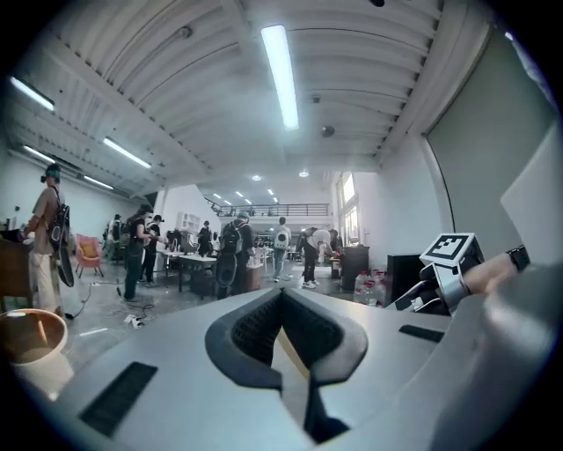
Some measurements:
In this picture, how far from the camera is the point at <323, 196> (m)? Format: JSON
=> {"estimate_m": 4.391}
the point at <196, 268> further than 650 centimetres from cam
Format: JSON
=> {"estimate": false}
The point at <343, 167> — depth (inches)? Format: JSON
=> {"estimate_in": 115.7}
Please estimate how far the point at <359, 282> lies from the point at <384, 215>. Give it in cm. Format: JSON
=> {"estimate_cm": 165.9}
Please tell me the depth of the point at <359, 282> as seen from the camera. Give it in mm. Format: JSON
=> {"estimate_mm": 2145}
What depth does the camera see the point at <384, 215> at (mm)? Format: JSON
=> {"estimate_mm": 2639}
